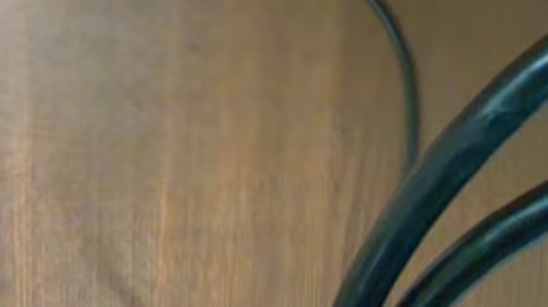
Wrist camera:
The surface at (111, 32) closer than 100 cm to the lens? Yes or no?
Yes.
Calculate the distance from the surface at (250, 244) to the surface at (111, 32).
14.2 cm.
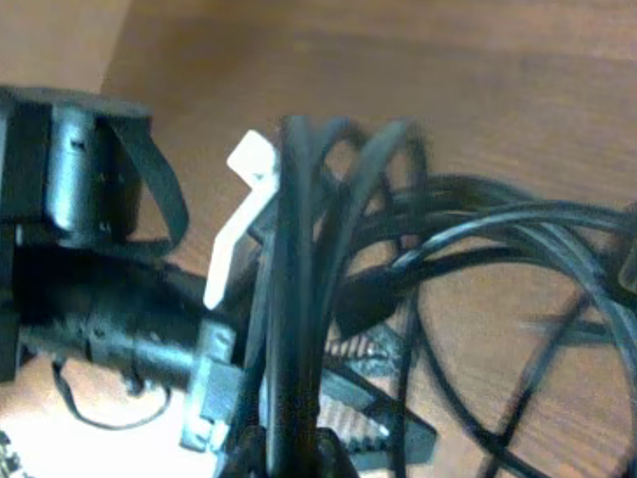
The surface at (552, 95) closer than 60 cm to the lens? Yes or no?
Yes.
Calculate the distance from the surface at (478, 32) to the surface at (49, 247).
37.5 cm.
